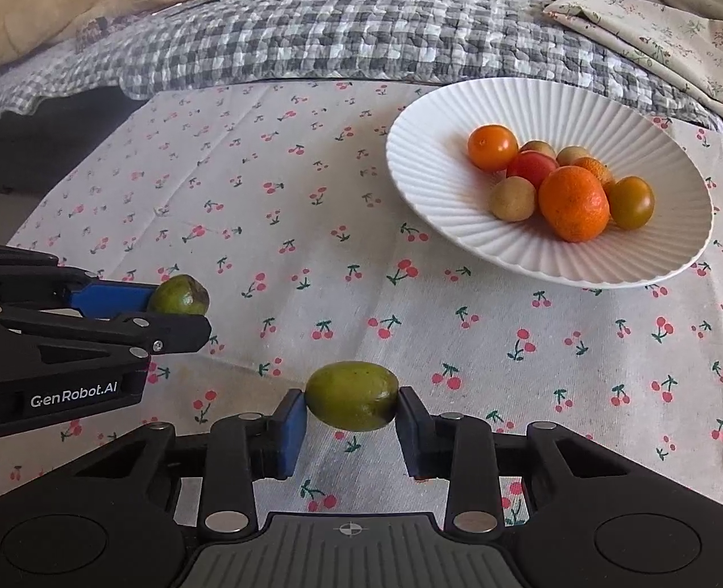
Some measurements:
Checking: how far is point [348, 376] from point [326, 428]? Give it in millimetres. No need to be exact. The distance is about 62 millimetres.
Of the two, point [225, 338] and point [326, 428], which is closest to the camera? That would be point [326, 428].
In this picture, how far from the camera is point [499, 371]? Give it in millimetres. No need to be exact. Approximately 195 millimetres.
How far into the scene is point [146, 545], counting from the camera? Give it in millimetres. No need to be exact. The camera is 47 millimetres from point [146, 545].
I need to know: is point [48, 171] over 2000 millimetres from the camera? No
